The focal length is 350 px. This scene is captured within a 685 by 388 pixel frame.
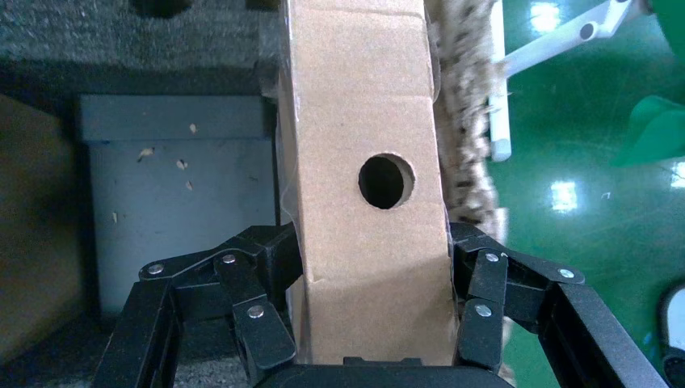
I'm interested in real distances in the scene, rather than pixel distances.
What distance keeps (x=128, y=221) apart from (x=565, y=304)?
1.187 ft

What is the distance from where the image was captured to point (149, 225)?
0.343 meters

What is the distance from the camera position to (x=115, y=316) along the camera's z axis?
1.116 feet

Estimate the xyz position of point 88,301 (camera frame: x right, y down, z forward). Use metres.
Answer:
(-0.246, 0.099, 0.334)

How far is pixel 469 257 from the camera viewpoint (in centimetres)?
11.9

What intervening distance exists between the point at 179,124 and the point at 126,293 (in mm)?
173

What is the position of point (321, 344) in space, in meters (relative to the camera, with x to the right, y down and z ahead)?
(-0.008, 0.048, 0.114)

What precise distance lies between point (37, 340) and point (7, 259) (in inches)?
3.02

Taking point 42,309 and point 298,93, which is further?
point 42,309

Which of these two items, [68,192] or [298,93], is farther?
[68,192]

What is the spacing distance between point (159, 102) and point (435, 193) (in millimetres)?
302

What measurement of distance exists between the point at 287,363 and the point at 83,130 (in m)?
0.342

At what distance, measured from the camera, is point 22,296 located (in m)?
0.288

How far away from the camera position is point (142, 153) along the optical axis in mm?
336

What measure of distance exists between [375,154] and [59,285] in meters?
0.346

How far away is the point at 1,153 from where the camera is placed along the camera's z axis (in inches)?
10.66

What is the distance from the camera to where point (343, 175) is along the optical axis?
4.70 inches

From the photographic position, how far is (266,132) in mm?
356

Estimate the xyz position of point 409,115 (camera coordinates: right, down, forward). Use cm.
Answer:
(2.3, -3.0, 12.6)

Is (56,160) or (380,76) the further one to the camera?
(56,160)

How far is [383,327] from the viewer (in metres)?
0.118
